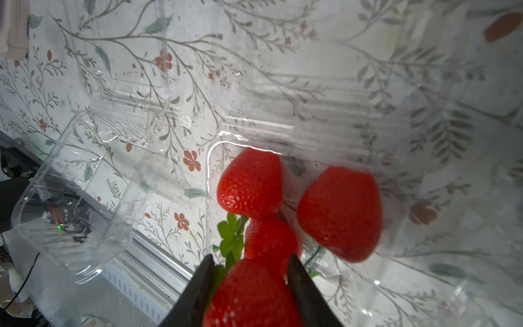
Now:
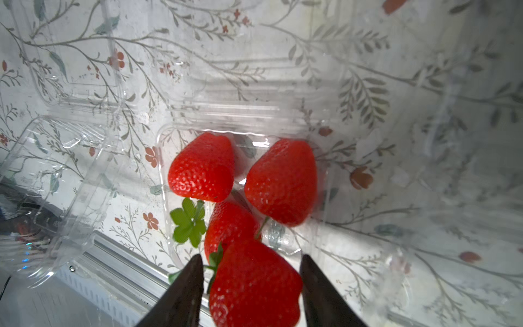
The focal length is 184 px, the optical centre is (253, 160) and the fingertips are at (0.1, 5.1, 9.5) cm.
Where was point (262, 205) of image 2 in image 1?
[314, 232]
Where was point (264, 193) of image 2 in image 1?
[318, 220]
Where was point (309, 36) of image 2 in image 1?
[386, 58]
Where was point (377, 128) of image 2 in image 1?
[452, 164]
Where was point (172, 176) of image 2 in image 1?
[221, 190]
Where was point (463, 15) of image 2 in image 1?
out of view
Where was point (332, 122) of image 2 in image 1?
[398, 152]
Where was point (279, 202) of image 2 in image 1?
[335, 232]
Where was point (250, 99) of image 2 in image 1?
[306, 117]
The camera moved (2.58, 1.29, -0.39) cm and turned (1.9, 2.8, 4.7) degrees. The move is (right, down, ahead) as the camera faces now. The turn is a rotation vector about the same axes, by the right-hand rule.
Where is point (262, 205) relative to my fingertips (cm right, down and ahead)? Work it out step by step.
Same point in image 1: (314, 232)
Lens distortion: small
Without the rotation = (314, 232) rotated by (-1.9, -2.8, -4.7) degrees = (311, 233)
Shift in x = 311 − 262 = 49 px
Pixels from centre = 311 − 253 = 58 px
Depth = (focal length × move right − pixels from centre × move ahead) ÷ shift = (184 × 2.58 − 58 × (-0.39)) ÷ 49 = (474.72 − (-22.62)) ÷ 49 = 497.34 ÷ 49 = 10.1 cm
Right of the camera ≈ 0.5 cm
Down from the camera ≈ 2.3 cm
From the fingertips = (right, down, depth) − fingertips = (0.5, 2.3, 10.1) − (0.1, 5.1, 9.5) = (0.4, -2.8, 0.6) cm
Between the fingers? no
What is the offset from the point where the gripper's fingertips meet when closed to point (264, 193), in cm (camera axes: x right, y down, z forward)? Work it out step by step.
Same point in image 1: (318, 220)
Lens distortion: small
Without the rotation = (318, 220) rotated by (-1.9, -2.8, -4.7) degrees = (314, 221)
Shift in x = 314 − 264 = 50 px
Pixels from centre = 314 − 253 = 61 px
Depth = (focal length × move right − pixels from centre × move ahead) ÷ shift = (184 × 2.58 − 61 × (-0.39)) ÷ 50 = (474.72 − (-23.79)) ÷ 50 = 498.51 ÷ 50 = 10.0 cm
Right of the camera ≈ 0.6 cm
Down from the camera ≈ 1.6 cm
From the fingertips = (right, down, depth) − fingertips = (0.6, 1.6, 10.0) − (0.1, 5.1, 9.5) = (0.5, -3.5, 0.5) cm
Between the fingers? no
